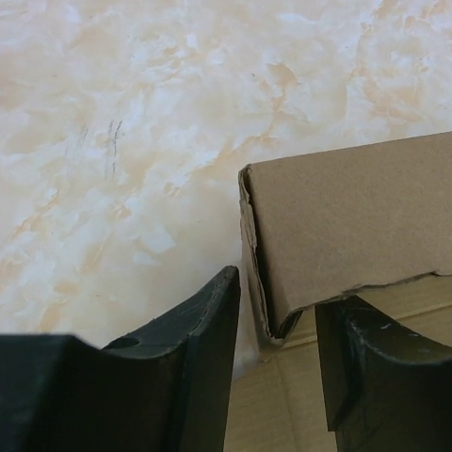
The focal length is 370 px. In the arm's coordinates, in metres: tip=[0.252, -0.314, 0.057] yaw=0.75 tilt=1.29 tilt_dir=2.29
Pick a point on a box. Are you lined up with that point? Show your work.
Box: pixel (434, 226)
Where the gripper would land if lowered straight down: (275, 273)
Gap right in the image ≈ 0.042 m
Gap up in the image ≈ 0.000 m
Image right, in the arm's axes = (cos(yaw), sin(yaw)) = (cos(0.75), sin(0.75)) = (0.732, 0.682)
Image up, in the arm's axes = (-sin(yaw), cos(yaw)) = (-0.682, 0.732)
Move = gap right × image right + gap up × image up = 0.042 × (0.732, 0.682) + 0.000 × (-0.682, 0.732) = (0.031, 0.029) m
Target = tip + move = (0.252, -0.314) + (0.031, 0.029) = (0.283, -0.285) m
Distance to move = √(0.031² + 0.029²) = 0.042 m
Lined up (within 0.02 m)? 0.042 ≥ 0.02, so no
